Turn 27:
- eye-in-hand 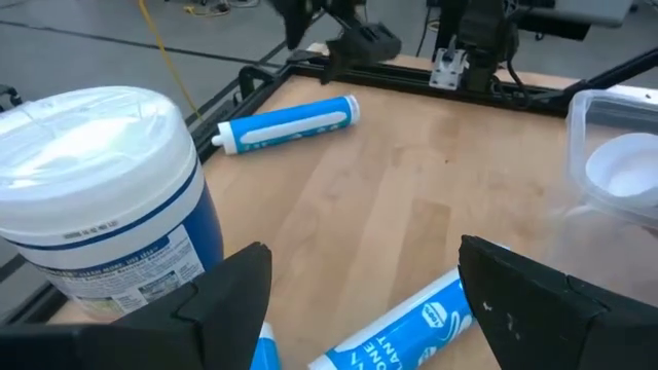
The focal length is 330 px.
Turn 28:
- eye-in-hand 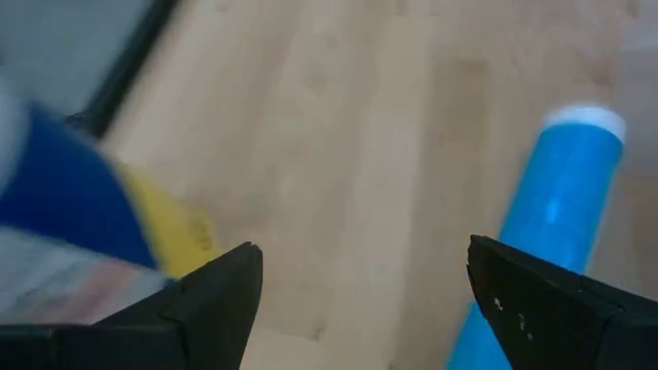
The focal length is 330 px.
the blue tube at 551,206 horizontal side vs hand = right
